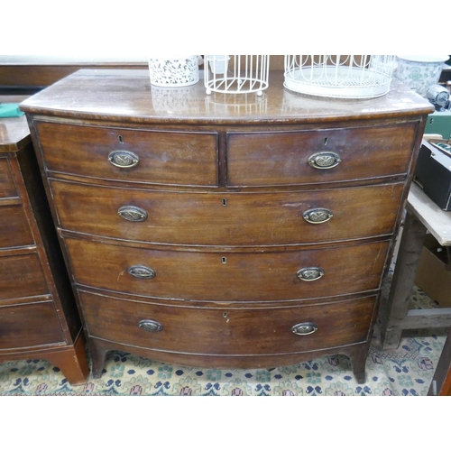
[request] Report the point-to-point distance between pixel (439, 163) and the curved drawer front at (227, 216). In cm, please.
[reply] 68
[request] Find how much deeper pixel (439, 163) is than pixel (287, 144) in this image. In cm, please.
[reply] 28
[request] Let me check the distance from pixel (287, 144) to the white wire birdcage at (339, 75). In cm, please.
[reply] 37
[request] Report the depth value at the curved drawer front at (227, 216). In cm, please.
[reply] 164
